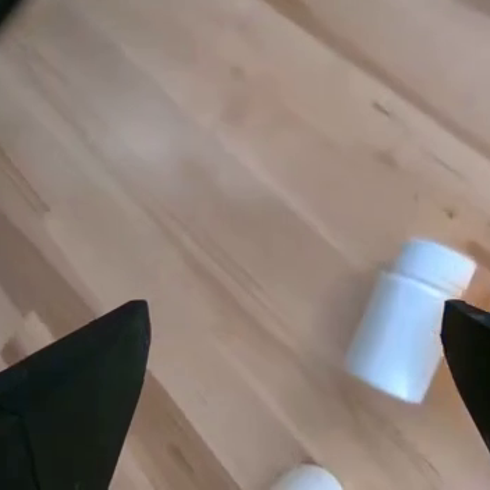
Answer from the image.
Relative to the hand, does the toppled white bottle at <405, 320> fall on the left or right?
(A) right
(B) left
A
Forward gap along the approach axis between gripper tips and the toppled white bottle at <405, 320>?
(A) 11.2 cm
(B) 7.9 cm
B
